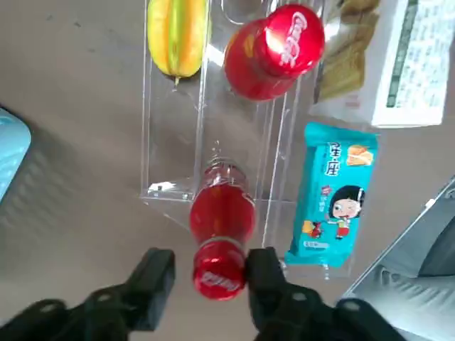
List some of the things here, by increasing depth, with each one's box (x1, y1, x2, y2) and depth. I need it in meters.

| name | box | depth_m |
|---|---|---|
| red soda bottle | [224, 4, 325, 100] | 0.116 |
| white snack package | [311, 0, 455, 128] | 0.127 |
| blue snack packet | [285, 123, 378, 267] | 0.204 |
| light blue plastic container | [0, 108, 31, 202] | 0.332 |
| clear plastic tray | [141, 0, 323, 256] | 0.374 |

